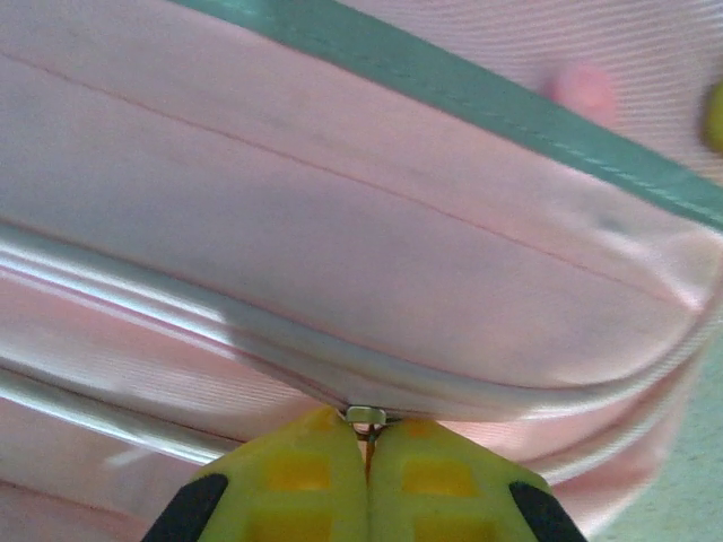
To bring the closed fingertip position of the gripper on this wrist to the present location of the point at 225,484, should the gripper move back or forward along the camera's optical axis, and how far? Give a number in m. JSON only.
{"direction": "back", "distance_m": 0.032}

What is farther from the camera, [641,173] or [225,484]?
[641,173]

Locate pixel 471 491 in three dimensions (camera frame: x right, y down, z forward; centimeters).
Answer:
(1.5, 3.1, 6.1)

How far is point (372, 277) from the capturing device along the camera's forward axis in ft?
0.289

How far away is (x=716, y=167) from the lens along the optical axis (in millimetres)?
104

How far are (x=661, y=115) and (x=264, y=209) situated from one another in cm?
9.2

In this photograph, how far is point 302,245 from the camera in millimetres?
84

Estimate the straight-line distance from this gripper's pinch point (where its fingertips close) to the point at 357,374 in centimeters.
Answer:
1.5

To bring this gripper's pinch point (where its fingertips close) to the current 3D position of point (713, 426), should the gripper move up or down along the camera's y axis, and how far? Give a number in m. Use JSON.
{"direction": "down", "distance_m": 0.045}

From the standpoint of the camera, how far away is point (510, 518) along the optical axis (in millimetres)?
54

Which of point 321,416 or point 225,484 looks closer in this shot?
point 225,484

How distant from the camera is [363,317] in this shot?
0.088 m

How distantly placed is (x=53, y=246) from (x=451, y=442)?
3.05 inches

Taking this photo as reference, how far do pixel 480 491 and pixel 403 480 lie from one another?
11 mm

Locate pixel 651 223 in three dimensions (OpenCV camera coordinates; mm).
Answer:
(67, -11, 101)

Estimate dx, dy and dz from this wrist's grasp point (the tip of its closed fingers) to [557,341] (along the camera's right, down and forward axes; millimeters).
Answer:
(44, -18, 8)

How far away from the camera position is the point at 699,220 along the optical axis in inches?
4.03

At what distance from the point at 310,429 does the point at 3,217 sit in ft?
0.215

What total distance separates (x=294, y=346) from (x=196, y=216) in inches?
1.19

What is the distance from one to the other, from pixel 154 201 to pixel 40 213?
1.9 cm

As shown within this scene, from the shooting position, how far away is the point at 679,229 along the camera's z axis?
0.102m

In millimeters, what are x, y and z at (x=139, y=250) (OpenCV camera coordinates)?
(-40, -4, 80)

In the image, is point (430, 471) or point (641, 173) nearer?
point (430, 471)

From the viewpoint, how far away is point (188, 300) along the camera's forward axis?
81mm

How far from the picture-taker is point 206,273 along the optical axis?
0.082 meters
